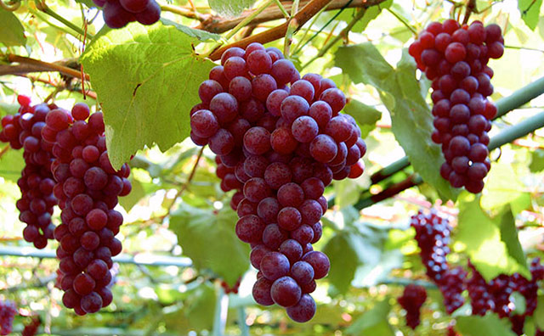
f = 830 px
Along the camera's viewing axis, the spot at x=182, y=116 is 623 mm out.
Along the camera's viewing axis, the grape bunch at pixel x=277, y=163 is 549 mm out.
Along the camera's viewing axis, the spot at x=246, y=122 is 561 mm out.
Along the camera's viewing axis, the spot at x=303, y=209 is 541 mm out.
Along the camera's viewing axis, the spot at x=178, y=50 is 599 mm out.
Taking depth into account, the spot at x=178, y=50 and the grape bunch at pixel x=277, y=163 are 119 mm apart.
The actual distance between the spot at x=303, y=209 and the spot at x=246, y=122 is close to 71 mm.
